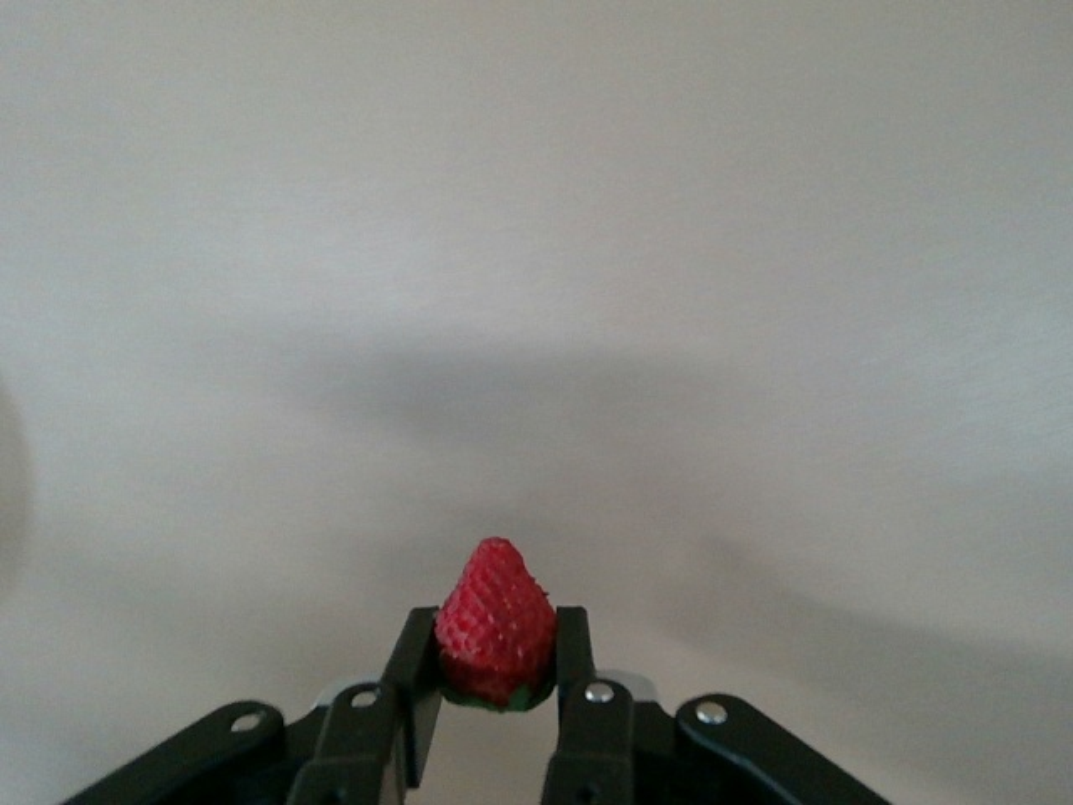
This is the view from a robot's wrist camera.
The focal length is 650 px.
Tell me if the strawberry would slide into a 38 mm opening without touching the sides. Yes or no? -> yes
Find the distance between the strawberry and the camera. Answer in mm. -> 141 mm
